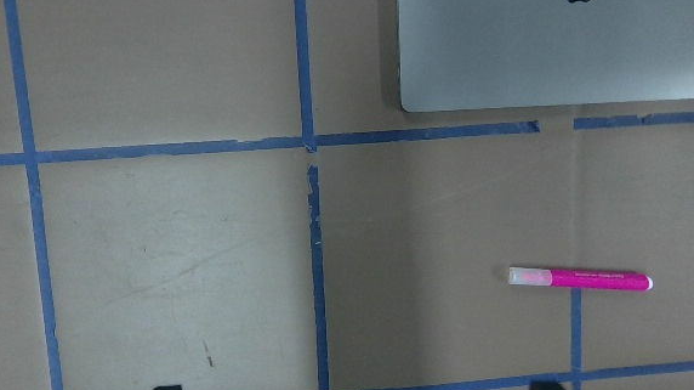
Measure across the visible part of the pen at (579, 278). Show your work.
Real size ≈ 13.6 cm
Edge pixels: (508, 276), (653, 282)
Size in the image = √((653 - 508)² + (282 - 276)²) = 145 px
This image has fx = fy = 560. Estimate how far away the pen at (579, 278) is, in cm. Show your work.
Distance from the camera = focal length × real size / size in the image = 560 × 13.6 / 145 = 52.5 cm
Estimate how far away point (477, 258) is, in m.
0.519
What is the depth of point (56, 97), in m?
0.479
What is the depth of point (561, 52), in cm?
48.8
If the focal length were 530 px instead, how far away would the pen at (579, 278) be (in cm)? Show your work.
Distance from the camera = focal length × real size / size in the image = 530 × 13.6 / 145 = 49.7 cm
